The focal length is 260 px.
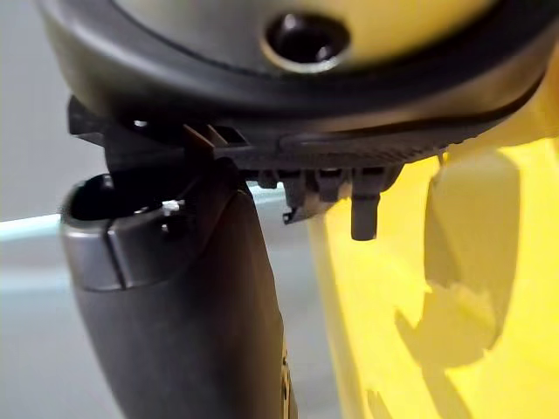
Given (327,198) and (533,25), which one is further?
(327,198)

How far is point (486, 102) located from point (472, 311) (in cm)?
13.7

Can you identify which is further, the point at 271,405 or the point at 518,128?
the point at 518,128

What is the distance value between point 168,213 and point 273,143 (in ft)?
0.112

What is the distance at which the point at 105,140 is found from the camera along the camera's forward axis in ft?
0.209

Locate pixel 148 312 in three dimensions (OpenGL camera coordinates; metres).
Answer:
(-0.025, -0.018, -0.049)

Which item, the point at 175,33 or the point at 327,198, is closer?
the point at 175,33

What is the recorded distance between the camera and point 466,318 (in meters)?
0.155

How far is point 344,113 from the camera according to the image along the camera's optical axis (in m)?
0.060

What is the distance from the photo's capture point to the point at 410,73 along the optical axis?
2.10 inches

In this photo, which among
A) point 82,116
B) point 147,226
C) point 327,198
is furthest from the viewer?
point 327,198

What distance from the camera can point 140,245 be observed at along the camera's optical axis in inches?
1.78

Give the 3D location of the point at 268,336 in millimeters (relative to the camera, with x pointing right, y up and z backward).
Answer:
(-5, -36, -76)

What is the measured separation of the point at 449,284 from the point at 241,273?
149 mm

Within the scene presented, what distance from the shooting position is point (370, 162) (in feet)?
0.261

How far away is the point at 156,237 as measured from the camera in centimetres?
4.6

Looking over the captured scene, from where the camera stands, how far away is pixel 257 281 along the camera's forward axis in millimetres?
71

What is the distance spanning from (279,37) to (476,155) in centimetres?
14.8

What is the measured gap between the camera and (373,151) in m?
0.073

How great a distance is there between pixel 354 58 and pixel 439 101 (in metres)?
0.022

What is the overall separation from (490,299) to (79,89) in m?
0.194

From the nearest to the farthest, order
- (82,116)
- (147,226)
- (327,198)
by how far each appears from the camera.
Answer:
(147,226), (82,116), (327,198)

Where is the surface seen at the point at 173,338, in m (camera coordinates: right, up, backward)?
(-0.022, -0.024, -0.052)
